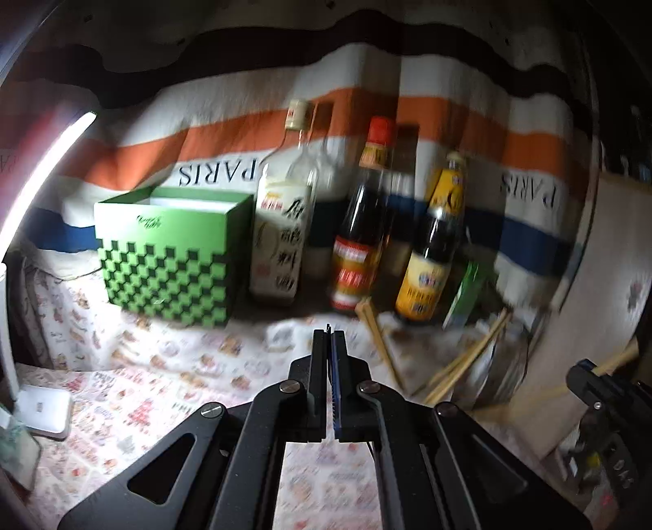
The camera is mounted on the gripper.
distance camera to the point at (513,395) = 361 millimetres
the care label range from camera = Care label not visible
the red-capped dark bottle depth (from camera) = 292 millimetres
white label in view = True
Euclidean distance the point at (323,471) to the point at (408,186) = 387 millimetres
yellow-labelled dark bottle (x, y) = (431,252)
